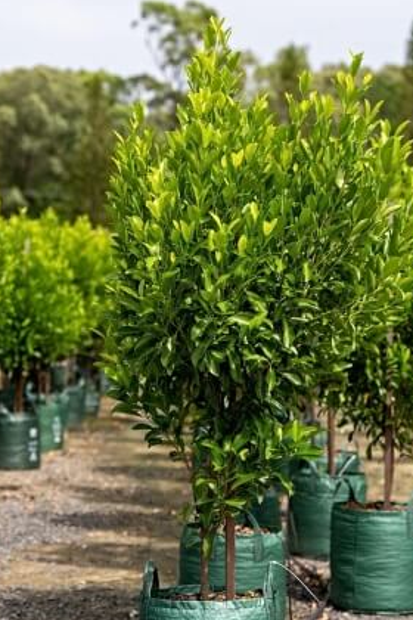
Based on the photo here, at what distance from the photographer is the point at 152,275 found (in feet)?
22.1

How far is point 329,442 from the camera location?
12.4m

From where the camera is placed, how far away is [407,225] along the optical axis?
25.0 feet

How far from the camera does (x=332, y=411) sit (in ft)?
38.3

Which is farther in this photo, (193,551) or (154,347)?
(193,551)

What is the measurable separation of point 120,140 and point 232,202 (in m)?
0.81

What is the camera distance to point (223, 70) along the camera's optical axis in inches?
287

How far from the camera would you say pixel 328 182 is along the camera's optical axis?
275 inches

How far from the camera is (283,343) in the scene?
6.82 meters

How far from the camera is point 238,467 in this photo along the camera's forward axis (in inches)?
277

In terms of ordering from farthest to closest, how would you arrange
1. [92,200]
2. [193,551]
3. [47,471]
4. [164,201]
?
[92,200]
[47,471]
[193,551]
[164,201]

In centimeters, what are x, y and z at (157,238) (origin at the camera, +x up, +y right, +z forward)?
(35, -24, 680)

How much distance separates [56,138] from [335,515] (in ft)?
183

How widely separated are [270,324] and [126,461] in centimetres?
1303

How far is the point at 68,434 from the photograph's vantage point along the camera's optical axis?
22.7m

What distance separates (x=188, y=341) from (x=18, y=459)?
1080 cm

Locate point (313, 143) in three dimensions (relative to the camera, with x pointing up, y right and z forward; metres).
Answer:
(0.86, 0.55, 7.13)

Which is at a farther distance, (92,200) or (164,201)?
(92,200)

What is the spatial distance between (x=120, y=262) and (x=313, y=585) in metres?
4.78

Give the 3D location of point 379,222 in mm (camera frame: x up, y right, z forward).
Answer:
(460, 907, 7189)

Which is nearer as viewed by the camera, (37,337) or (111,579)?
(111,579)

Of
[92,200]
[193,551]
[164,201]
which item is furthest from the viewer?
[92,200]

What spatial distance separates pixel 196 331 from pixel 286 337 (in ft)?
1.50
